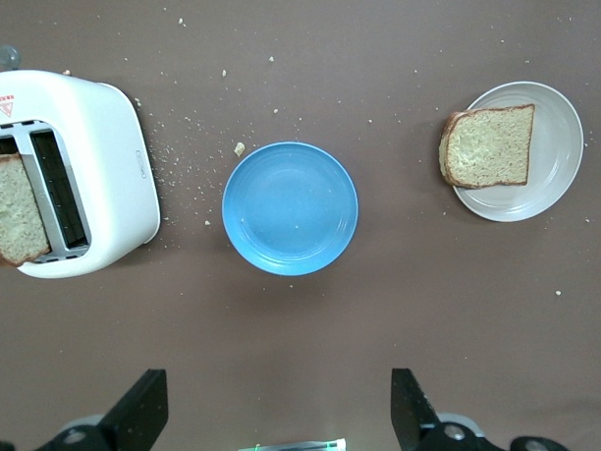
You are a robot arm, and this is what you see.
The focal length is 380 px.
the spot at pixel (195, 310) → the spot at pixel (223, 393) length (cm) = 16
range to the spot at pixel (223, 393) (cm) = 65
true distance the spot at pixel (297, 370) to the spot at pixel (415, 63) (cm) = 52
distance camera to the spot at pixel (394, 192) (cm) = 58
depth of the spot at pixel (195, 310) (cm) = 62
farther one between the spot at pixel (415, 63) and the spot at pixel (297, 370) = spot at pixel (297, 370)
camera depth of the spot at pixel (572, 156) (cm) = 55
the spot at pixel (288, 329) depth (from camera) (cm) = 63
